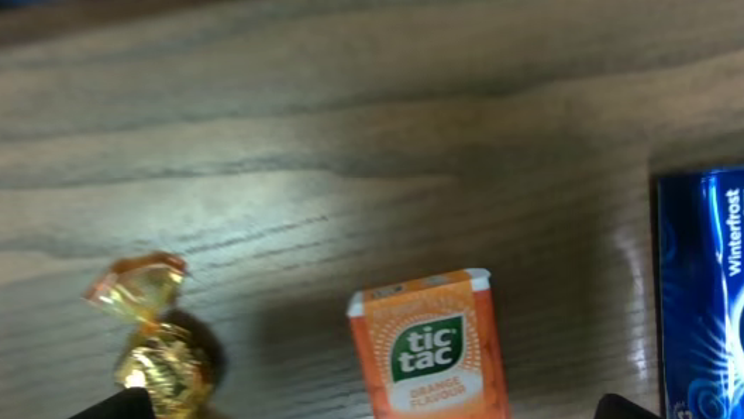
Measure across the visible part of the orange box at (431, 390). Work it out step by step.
Real size ≈ 3.6 cm
Opposite edges: (371, 401), (503, 379)
Apparent size = √((503 - 371)² + (401 - 379)²) = 134 px
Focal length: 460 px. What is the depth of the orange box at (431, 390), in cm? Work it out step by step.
Distance = focal length × real size / apparent size = 460 × 3.6 / 134 = 12.4 cm
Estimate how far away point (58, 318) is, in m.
0.135
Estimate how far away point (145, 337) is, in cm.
12.6
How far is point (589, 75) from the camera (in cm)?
13.1
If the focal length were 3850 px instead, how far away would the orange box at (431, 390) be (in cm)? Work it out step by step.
Distance = focal length × real size / apparent size = 3850 × 3.6 / 134 = 103.4 cm
